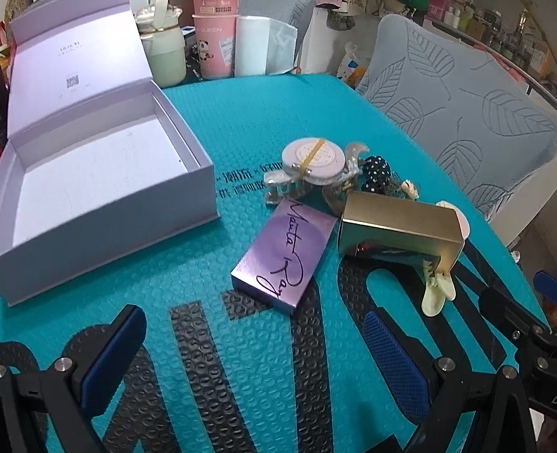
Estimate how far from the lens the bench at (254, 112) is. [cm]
34.5 centimeters
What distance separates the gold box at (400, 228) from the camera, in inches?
7.1 inches
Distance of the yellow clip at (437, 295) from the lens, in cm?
18.7 centimeters
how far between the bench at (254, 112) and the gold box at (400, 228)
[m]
0.260 meters
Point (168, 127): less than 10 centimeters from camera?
No
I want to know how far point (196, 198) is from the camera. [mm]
194 millimeters
